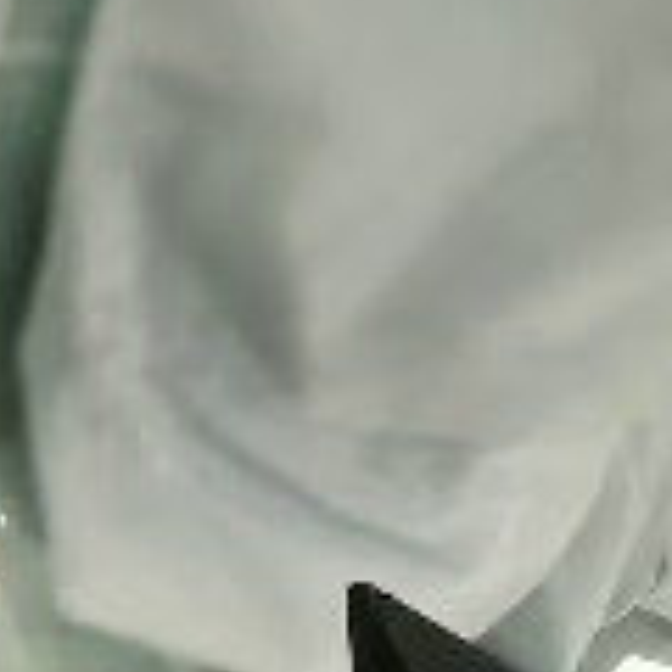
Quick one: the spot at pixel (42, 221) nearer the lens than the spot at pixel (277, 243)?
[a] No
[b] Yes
[b] Yes
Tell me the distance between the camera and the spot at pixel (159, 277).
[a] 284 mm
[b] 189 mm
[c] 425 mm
[b] 189 mm
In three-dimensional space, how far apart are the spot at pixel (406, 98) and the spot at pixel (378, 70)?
9 mm.
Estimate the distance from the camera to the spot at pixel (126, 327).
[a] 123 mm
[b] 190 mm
[b] 190 mm
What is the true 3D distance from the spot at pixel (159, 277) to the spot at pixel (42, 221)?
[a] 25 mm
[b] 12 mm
[a] 25 mm
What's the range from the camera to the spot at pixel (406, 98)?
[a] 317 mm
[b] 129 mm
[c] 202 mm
[c] 202 mm
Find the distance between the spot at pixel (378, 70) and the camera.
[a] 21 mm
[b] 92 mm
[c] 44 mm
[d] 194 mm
[d] 194 mm
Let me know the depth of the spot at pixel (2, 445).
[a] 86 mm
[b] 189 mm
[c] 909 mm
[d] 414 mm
[b] 189 mm
